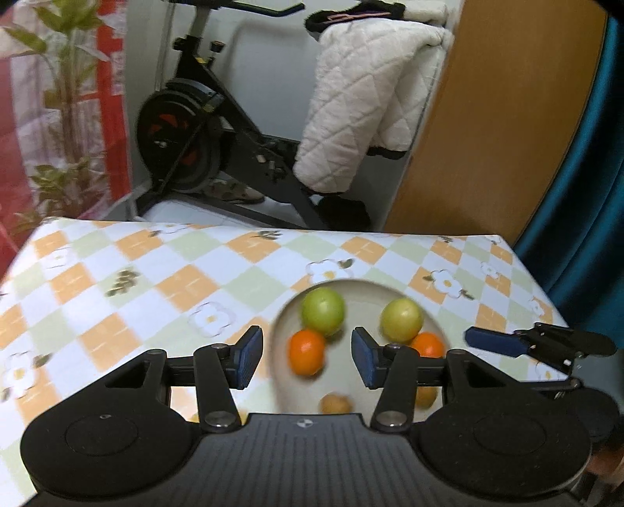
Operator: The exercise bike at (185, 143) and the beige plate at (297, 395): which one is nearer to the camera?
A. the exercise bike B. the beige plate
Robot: B.
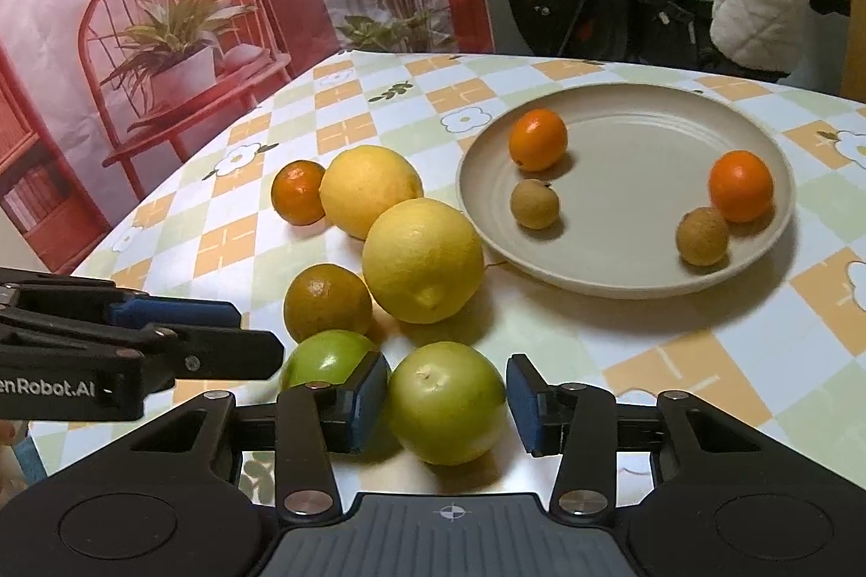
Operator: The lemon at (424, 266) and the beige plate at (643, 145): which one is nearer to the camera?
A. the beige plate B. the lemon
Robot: B.
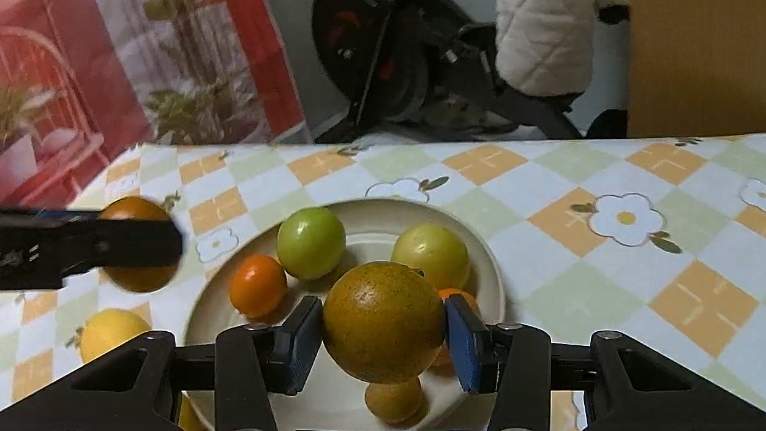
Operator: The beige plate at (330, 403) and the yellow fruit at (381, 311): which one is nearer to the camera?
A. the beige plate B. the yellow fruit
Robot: B.
